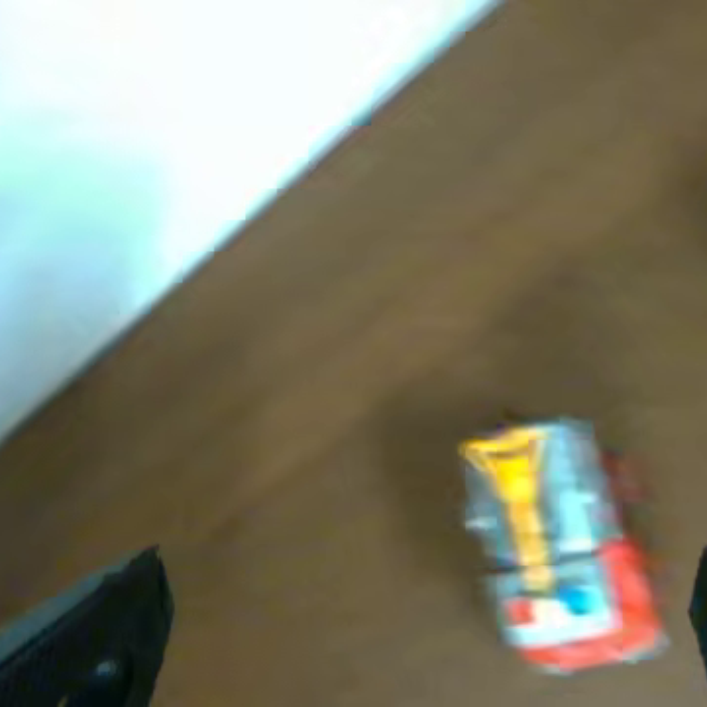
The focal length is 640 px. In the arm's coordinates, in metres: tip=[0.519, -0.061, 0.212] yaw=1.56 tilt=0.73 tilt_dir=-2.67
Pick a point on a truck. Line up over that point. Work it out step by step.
Truck: pixel (562, 541)
Where the gripper would land: (594, 513)
Offset right in the image: about -0.010 m
Offset up in the image: about -0.009 m
Image right, in the arm's axes = (cos(yaw), sin(yaw)) = (cos(1.56), sin(1.56)) = (0.011, 1.000)
Image up, in the arm's axes = (-sin(yaw), cos(yaw)) = (-1.000, 0.011)
Move = offset right * image right + offset up * image up = -0.010 * (0.011, 1.000) + (-0.009) * (-1.000, 0.011) = (0.009, -0.010) m
New position = tip + move = (0.519, -0.061) + (0.009, -0.010) = (0.528, -0.071) m
Distance to move = sqrt(0.009^2 + (-0.010)^2) = 0.013 m
Lined up before the move (within 0.02 m)? 0.013 < 0.02, so yes
